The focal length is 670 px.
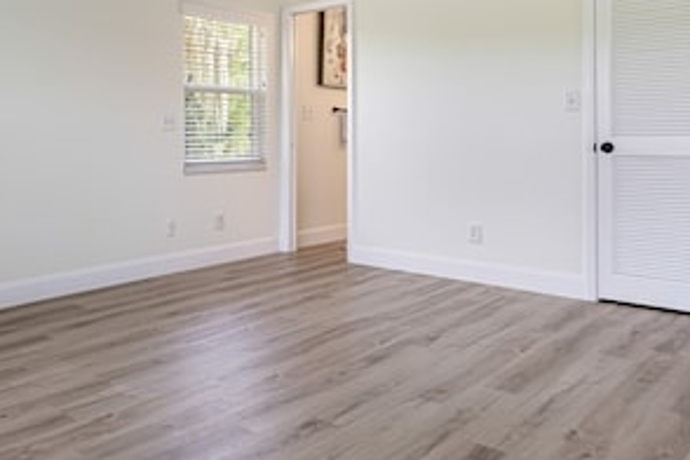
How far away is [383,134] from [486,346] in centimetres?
218

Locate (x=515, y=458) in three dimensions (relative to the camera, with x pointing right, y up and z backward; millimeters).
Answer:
(528, -723, -2439)

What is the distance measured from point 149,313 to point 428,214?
2.21 metres

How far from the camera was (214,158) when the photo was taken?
5331 millimetres

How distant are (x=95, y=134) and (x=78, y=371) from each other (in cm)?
194

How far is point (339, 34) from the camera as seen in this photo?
651 centimetres

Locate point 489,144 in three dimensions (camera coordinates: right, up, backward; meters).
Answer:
(0.96, 0.62, -4.82)

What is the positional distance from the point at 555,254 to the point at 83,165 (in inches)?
124

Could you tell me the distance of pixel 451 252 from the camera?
5076 millimetres

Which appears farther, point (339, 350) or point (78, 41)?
point (78, 41)

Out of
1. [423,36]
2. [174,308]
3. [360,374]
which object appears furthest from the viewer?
[423,36]

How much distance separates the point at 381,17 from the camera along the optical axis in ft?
16.9

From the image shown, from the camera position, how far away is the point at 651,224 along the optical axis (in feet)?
14.3

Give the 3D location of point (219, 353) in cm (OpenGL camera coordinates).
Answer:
(-62, -58, -330)

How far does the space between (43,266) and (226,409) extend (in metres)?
2.12

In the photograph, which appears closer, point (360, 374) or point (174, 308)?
point (360, 374)

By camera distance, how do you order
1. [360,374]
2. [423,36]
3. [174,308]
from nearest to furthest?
[360,374]
[174,308]
[423,36]

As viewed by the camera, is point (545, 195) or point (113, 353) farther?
point (545, 195)

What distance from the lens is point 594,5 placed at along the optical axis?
170 inches

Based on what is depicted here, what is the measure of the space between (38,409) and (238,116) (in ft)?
11.1

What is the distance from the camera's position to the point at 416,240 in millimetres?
5232

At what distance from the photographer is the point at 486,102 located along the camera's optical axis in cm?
478

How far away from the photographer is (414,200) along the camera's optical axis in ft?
17.1
